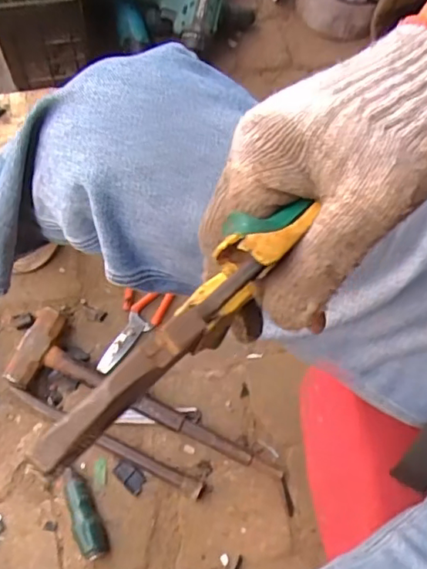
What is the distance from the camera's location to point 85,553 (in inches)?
24.87

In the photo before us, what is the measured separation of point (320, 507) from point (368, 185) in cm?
48.5

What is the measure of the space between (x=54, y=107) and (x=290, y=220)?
210 millimetres

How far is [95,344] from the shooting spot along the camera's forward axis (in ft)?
2.389

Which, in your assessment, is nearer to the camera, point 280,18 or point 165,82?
point 165,82

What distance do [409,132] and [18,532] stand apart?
0.636 metres

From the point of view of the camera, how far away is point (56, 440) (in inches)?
6.82

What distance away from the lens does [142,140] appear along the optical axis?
32.7 cm

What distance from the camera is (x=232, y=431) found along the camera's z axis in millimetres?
706

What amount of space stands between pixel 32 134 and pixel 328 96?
24.3 cm

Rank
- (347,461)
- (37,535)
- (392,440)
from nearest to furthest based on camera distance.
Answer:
(392,440) < (347,461) < (37,535)

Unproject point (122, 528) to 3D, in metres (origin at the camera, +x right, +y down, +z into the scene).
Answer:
(-0.107, 0.283, 0.664)

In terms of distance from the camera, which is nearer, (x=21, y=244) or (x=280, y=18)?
(x=21, y=244)

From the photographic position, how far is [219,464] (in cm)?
69.8

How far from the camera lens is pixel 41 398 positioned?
700 mm

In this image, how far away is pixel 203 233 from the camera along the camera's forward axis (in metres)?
0.259

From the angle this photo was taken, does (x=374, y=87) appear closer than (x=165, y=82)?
Yes

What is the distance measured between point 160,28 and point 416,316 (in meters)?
0.629

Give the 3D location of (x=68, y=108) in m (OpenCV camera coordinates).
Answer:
(-0.089, -0.109, 0.341)

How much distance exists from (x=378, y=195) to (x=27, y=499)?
23.98 inches

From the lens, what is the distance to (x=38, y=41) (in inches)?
28.08

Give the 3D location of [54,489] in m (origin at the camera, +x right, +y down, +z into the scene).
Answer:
(-0.190, 0.245, 0.676)

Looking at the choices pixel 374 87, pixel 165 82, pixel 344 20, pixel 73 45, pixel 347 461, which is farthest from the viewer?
pixel 344 20
